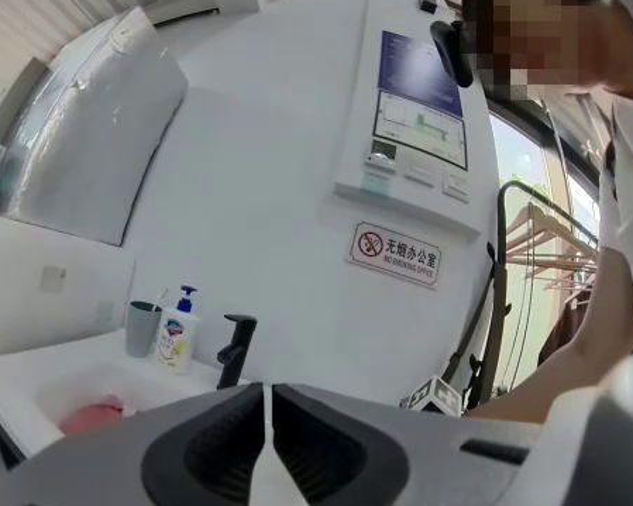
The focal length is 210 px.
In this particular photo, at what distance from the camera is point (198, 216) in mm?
547

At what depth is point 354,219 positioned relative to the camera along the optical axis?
0.578 meters

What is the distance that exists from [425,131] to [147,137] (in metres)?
0.864

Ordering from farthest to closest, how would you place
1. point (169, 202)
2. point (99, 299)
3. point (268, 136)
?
point (268, 136) > point (169, 202) > point (99, 299)

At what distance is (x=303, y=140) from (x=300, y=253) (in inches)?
13.62

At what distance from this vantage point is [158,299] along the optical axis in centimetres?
48.5

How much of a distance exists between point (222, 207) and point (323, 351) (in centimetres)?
47.8

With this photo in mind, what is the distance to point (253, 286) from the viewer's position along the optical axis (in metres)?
0.521

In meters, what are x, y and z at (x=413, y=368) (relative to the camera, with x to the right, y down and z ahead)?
(0.271, 0.296, 0.511)

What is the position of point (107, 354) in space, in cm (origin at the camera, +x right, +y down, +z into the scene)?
(-44.6, 21.5, 28.7)

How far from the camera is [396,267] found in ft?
1.843

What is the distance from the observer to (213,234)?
1.771ft

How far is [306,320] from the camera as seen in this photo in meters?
0.516

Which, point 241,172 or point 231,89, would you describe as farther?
point 231,89

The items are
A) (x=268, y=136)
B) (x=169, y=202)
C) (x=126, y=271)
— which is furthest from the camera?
(x=268, y=136)

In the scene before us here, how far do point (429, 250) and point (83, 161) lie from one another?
94.0 cm

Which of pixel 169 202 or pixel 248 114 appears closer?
pixel 169 202

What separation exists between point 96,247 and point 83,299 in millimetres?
138

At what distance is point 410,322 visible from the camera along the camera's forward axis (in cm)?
53.6

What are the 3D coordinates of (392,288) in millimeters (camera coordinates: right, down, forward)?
(200, 88, 550)

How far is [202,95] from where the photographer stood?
638 millimetres

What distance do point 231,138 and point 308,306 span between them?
560mm

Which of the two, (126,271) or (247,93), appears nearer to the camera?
(126,271)
